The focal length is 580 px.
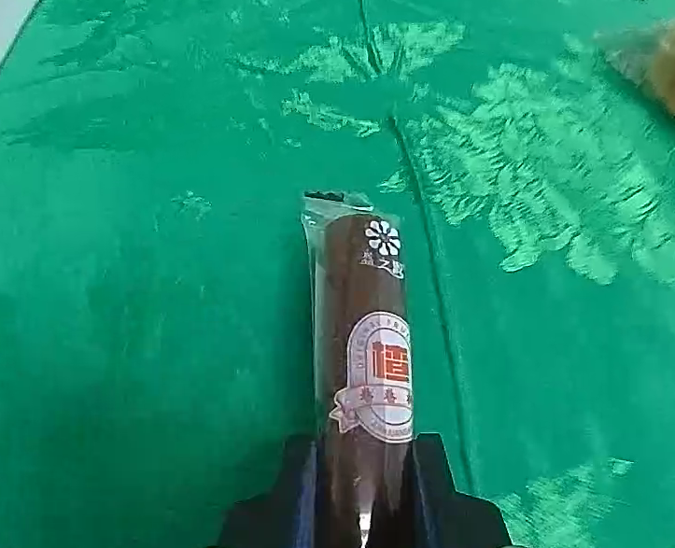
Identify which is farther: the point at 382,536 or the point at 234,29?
the point at 234,29

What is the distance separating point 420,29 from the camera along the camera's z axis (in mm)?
233

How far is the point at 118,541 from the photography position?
0.394 ft

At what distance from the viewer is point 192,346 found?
0.487ft

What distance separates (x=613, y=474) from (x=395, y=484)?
0.070m

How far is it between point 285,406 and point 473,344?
0.054 metres

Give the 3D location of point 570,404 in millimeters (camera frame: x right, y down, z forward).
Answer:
(63, 35, 144)

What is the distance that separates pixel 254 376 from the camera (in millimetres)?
145

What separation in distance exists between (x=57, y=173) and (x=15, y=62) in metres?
0.083

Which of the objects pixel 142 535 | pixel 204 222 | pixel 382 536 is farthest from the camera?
pixel 204 222

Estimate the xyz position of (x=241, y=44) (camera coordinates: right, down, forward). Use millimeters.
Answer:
(-40, -94, 220)

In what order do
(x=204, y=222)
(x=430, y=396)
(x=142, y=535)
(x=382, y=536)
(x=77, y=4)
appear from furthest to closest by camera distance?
(x=77, y=4) → (x=204, y=222) → (x=430, y=396) → (x=142, y=535) → (x=382, y=536)

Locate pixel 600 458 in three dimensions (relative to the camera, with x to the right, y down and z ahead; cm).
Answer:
(7.0, 4.9, 13.6)

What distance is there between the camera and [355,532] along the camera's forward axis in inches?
3.91

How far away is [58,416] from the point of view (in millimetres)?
136

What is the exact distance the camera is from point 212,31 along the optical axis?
22.5cm

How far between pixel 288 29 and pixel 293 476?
0.624 feet

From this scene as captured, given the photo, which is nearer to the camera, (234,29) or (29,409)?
(29,409)

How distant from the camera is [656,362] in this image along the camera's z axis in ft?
0.501

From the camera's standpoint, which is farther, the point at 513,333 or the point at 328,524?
the point at 513,333

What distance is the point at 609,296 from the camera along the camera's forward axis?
0.164m

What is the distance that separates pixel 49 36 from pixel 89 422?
18.4 centimetres
